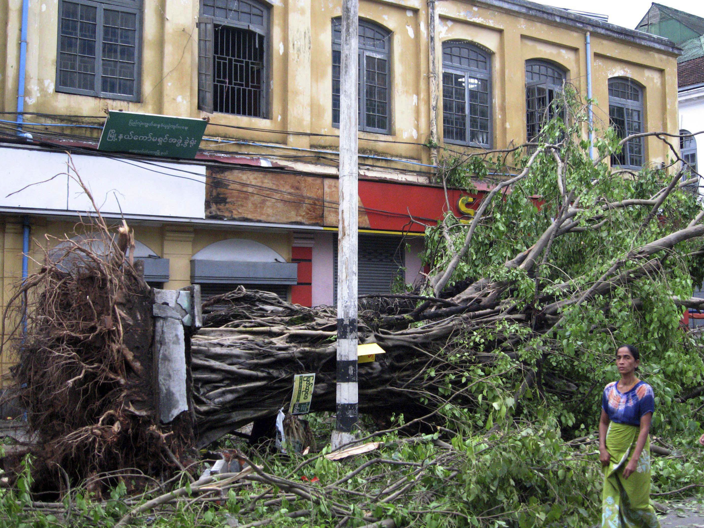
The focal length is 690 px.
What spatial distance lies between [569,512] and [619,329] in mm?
3110

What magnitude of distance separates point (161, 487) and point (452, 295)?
535cm

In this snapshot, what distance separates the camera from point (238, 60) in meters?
12.7

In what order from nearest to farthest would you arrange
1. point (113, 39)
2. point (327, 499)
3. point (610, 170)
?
point (327, 499)
point (610, 170)
point (113, 39)

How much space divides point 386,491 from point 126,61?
30.6ft

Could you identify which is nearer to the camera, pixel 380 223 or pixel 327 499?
pixel 327 499

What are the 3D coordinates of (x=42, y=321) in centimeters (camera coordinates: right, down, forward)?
(-257, 48, 575)

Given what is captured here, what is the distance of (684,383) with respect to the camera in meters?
8.27

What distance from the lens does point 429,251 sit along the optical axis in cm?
1106

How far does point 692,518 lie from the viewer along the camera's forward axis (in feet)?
18.7

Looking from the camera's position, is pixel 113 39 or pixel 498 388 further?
pixel 113 39

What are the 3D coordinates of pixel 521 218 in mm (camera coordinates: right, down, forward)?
(2494, -673, 10085)

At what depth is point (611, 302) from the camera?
7884 mm

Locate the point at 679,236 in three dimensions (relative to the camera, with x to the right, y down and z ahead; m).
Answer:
(4.06, -0.34, 8.49)

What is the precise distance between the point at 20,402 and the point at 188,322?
5.05 ft

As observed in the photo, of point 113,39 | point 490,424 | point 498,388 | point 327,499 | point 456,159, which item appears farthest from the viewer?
point 456,159

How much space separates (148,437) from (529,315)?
186 inches

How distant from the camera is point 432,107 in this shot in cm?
1429

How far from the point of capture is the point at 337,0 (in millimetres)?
13434

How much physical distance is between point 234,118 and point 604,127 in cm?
649

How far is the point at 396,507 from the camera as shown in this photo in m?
4.98

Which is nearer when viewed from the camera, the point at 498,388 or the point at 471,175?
the point at 498,388

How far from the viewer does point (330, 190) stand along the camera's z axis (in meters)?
12.7
